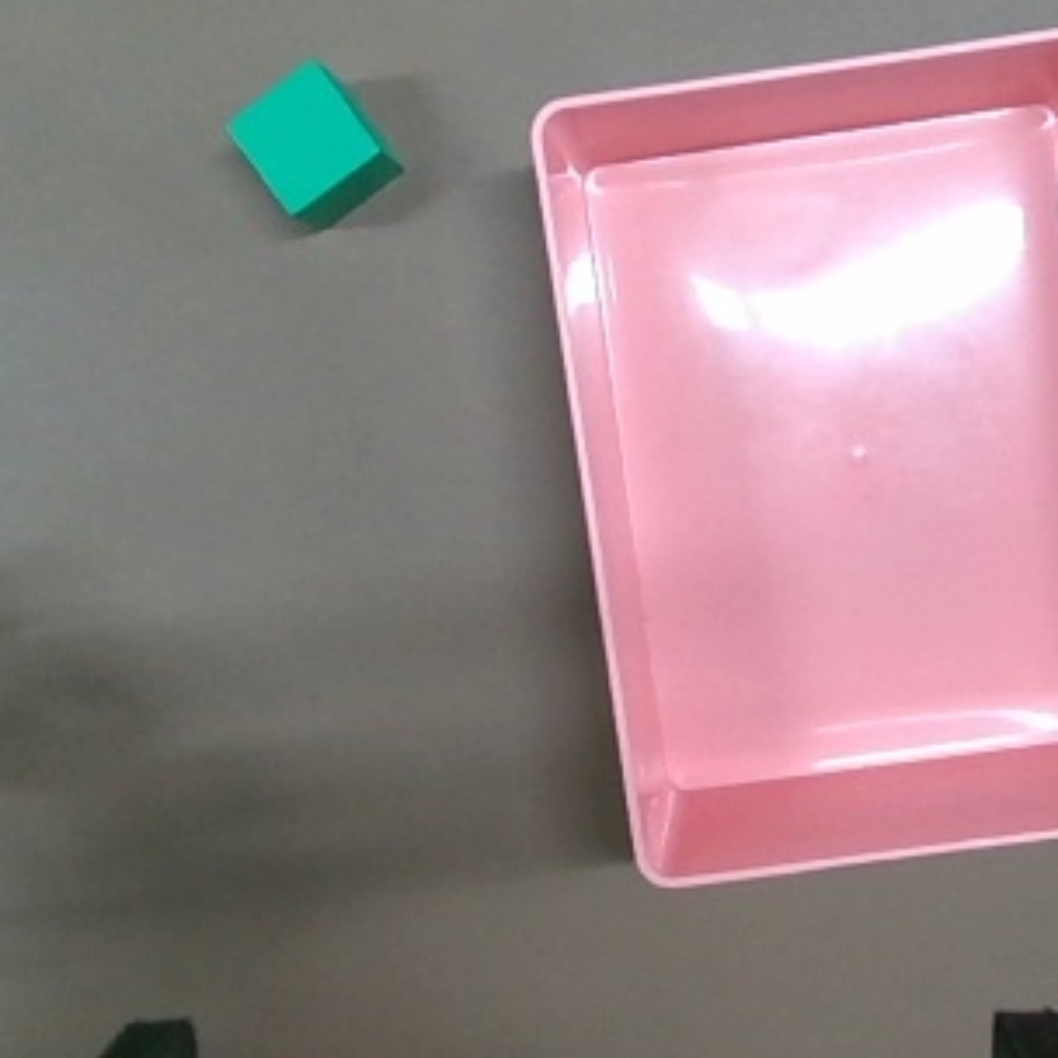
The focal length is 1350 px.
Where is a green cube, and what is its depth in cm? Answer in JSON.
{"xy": [318, 154], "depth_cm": 57.7}
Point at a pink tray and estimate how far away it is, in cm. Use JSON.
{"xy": [868, 304], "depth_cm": 62.2}
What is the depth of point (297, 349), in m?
0.632
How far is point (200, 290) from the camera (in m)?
0.629
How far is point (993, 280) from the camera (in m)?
0.618
